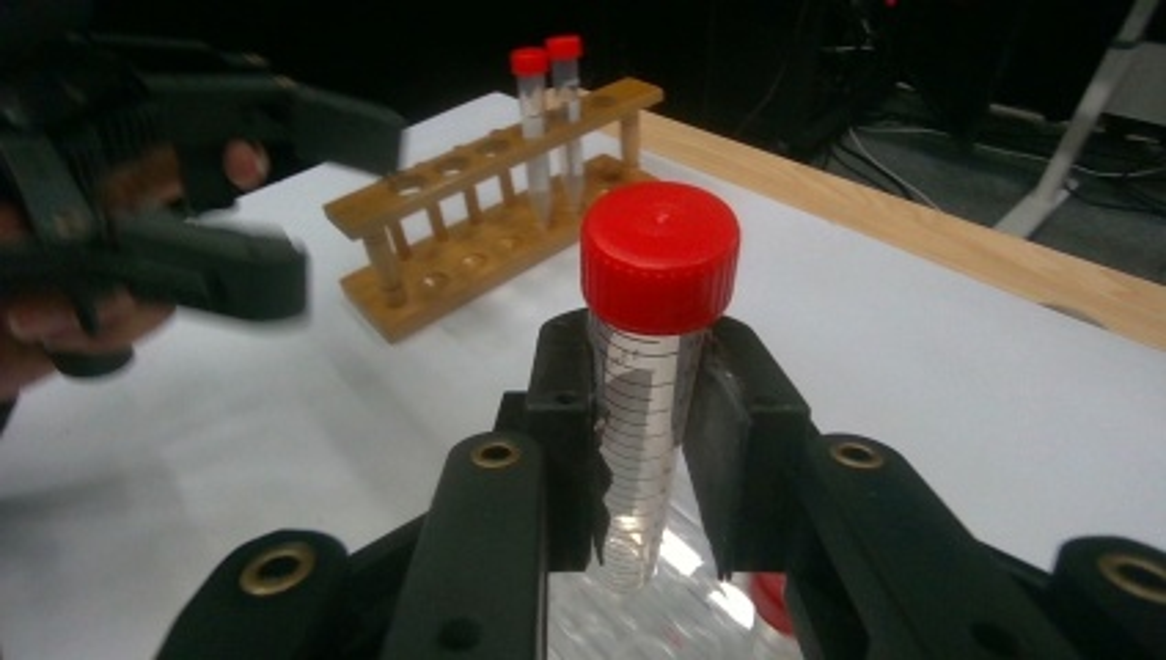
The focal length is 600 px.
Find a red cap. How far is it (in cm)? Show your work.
Location: (661, 232)
Edges: (660, 182), (660, 334)
Size in the image = 334 − 182 = 152 px
True size ≈ 1.7 cm
Distance = focal length × true size / size in the image = 600 × 1.7 / 152 = 6.7 cm
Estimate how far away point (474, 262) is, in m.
0.403
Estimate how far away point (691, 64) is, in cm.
157.5
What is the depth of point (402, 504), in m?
0.286
